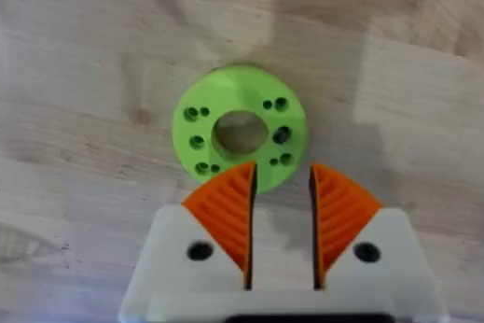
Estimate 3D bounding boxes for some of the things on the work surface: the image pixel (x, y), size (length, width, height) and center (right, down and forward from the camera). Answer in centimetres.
- green plastic ring: [224, 90], [8.8, 8.1, 2.3], [0.1, -2.5, 24.0] cm

